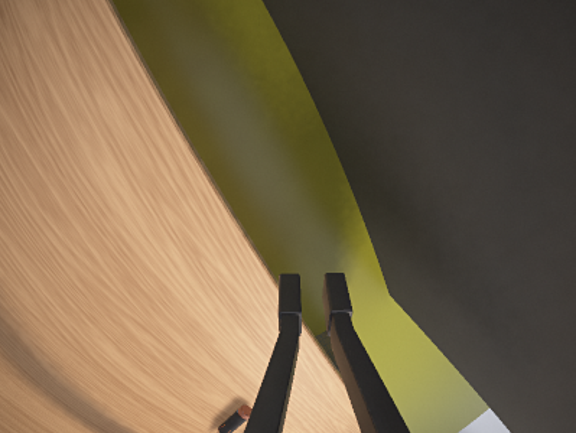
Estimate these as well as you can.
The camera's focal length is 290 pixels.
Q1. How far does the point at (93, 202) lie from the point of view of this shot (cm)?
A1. 19.4 centimetres

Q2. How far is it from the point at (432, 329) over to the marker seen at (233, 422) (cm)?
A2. 92.2 centimetres

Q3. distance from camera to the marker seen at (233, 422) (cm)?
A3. 30.3 centimetres

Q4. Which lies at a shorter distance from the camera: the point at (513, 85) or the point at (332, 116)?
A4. the point at (513, 85)

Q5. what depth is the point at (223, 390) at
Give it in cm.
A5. 29.7 centimetres

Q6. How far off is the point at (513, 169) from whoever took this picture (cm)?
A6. 32.1 centimetres

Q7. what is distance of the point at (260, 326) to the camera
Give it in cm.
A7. 27.5 centimetres

